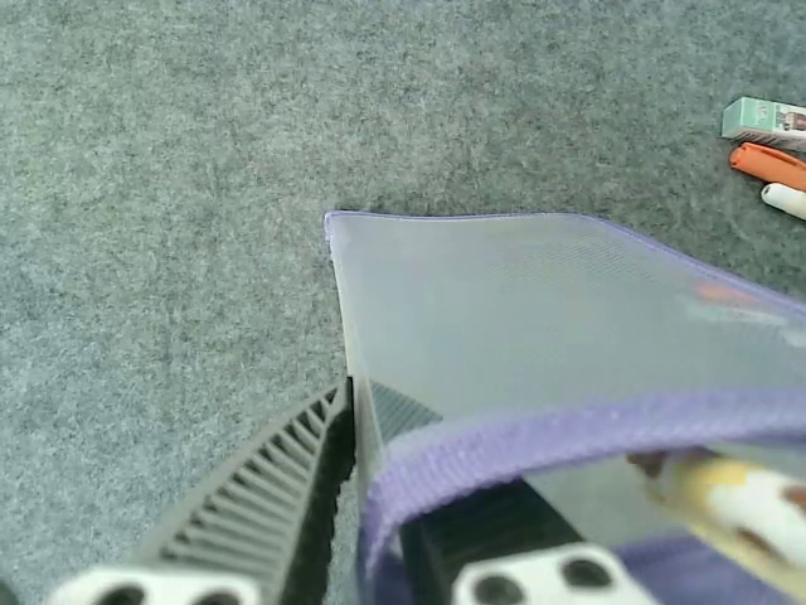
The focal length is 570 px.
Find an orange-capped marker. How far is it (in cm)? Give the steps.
Position in the image: (768, 164)
Endpoints: (765, 180), (774, 148)
Span in the image = √((774 - 765)² + (180 - 148)²) = 33 px
True span ≈ 1.7 cm
Distance = focal length · true span / span in the image = 570 · 1.7 / 33 = 29.4 cm
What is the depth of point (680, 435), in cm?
9.1
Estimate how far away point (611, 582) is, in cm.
7.0
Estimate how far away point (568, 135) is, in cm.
29.5
